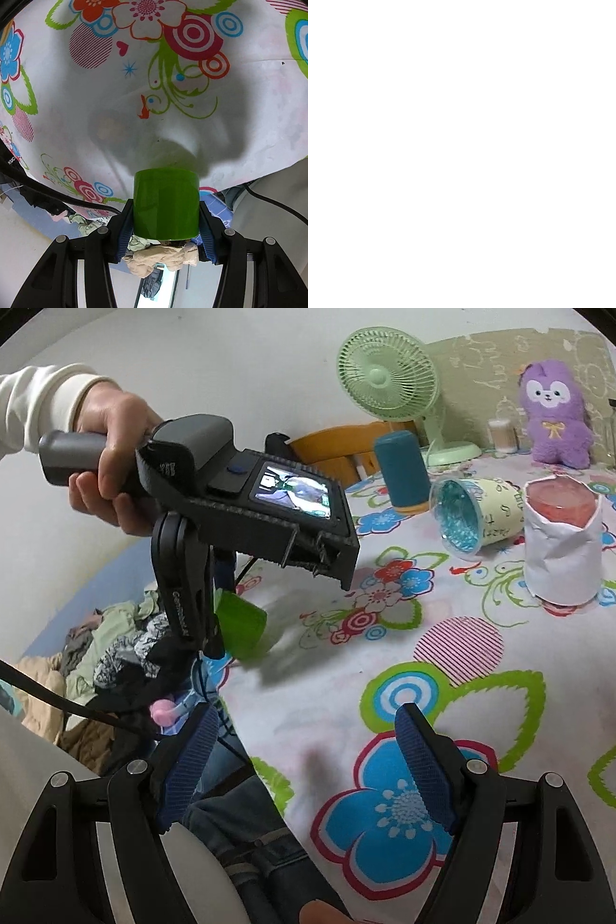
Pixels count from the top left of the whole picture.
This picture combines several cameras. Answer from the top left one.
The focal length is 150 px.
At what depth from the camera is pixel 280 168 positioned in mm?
91

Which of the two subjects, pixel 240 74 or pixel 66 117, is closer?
pixel 240 74

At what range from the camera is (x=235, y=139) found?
0.09 m

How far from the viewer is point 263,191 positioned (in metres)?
0.20

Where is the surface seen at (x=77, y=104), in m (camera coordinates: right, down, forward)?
(-0.061, -0.041, 0.101)

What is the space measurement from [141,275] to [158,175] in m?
1.36

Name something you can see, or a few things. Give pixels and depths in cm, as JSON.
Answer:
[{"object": "flowered tablecloth", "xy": [115, 114], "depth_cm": 10.0}, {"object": "green cup", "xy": [165, 203], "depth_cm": 8.4}]

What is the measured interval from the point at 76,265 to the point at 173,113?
0.11 meters

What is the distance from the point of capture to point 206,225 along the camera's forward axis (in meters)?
0.08

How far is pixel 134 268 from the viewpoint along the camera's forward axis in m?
0.96

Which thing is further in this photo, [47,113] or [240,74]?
[47,113]

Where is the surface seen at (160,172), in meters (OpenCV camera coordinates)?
(0.004, 0.012, 0.091)

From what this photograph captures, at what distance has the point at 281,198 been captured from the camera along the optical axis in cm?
15.1

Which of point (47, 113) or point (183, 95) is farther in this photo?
point (47, 113)

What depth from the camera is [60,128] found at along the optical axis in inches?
4.85

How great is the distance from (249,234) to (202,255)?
43.63 inches

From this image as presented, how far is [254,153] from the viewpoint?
0.09 metres

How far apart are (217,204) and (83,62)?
859mm
